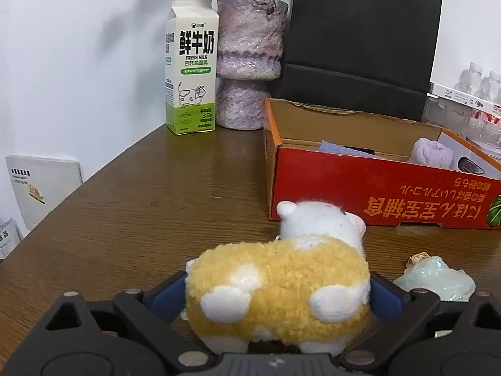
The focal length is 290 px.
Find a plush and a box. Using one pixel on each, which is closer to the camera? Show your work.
Plush: at (301, 287), depth: about 11.8 cm
Box: at (390, 191), depth: about 24.7 cm
Depths: 11.8 < 24.7
Answer: plush
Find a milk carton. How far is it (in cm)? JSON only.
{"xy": [190, 49], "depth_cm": 38.0}
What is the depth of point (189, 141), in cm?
42.4
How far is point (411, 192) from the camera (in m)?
0.25
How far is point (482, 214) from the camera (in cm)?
27.4
